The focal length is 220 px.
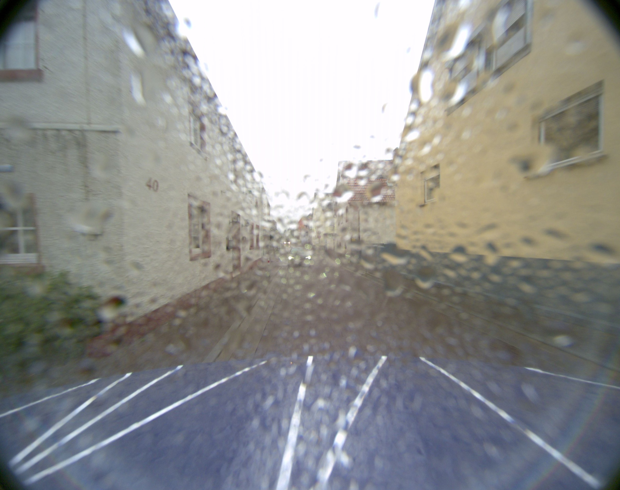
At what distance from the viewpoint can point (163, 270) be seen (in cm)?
425

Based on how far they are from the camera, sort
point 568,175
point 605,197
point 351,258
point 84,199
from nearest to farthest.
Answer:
point 84,199, point 605,197, point 568,175, point 351,258

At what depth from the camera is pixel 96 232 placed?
311cm

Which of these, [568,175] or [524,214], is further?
[524,214]

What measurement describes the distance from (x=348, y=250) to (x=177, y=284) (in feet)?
52.9

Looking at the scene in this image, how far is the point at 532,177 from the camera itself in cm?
426

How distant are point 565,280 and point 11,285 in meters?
8.45

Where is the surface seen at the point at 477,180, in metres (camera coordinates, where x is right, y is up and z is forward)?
(4.16, 1.66, 5.46)

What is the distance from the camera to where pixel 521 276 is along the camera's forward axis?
179 inches

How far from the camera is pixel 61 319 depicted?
9.55 feet

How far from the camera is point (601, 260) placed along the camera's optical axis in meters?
3.39

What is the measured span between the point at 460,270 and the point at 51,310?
8249 millimetres

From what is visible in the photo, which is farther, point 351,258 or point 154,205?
point 351,258

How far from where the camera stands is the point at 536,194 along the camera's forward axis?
4.20 m

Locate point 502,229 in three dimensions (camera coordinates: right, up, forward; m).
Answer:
(4.29, 0.41, 4.89)

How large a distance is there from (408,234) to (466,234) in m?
2.87

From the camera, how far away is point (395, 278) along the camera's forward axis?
32.4 feet

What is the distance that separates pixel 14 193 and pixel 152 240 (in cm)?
164

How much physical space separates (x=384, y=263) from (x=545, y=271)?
7.03 m

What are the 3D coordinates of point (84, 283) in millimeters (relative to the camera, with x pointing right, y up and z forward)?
(-3269, -518, 3143)

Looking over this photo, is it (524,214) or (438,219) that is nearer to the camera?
(524,214)

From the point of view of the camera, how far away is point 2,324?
2656 millimetres

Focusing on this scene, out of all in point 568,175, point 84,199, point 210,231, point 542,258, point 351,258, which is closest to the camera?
point 84,199
